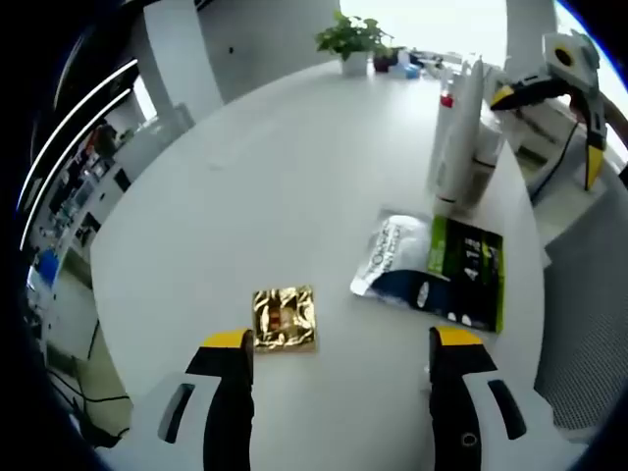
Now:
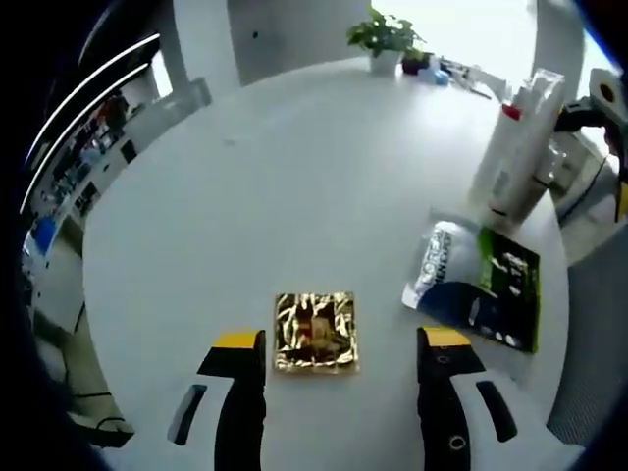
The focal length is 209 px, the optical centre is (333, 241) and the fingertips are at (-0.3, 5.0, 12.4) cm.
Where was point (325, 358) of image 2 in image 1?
[291, 339]
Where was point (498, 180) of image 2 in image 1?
[440, 170]
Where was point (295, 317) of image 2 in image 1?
[268, 309]
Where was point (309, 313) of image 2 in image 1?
[278, 305]
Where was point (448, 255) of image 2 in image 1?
[397, 246]
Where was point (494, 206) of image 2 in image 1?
[442, 195]
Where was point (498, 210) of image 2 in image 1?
[447, 198]
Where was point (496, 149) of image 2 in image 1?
[438, 140]
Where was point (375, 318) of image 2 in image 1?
[331, 305]
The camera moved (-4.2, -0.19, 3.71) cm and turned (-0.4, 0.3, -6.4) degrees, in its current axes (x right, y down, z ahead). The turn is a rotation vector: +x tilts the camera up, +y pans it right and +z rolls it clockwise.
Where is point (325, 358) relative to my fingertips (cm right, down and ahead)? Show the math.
Match in image 1: (291, 339)
Lens distortion: too large to triangulate
Depth by eye: about 13.2 cm
Right of the camera: about -0.6 cm
Down from the camera: about 8.4 cm
Offset = (right, down, depth) - fingertips = (-0.6, 8.4, 13.2) - (-0.3, 5.0, 12.4) = (-0.3, 3.4, 0.8) cm
Between the fingers? no
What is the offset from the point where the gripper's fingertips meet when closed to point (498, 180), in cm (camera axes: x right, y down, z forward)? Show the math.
Match in image 1: (440, 170)
Lens distortion: too large to triangulate
Depth by eye: about 14.4 cm
Right of the camera: about 15.6 cm
Down from the camera: about -5.8 cm
Offset = (right, down, depth) - fingertips = (15.6, -5.8, 14.4) - (-0.3, 5.0, 12.4) = (15.9, -10.8, 2.0) cm
Between the fingers? no
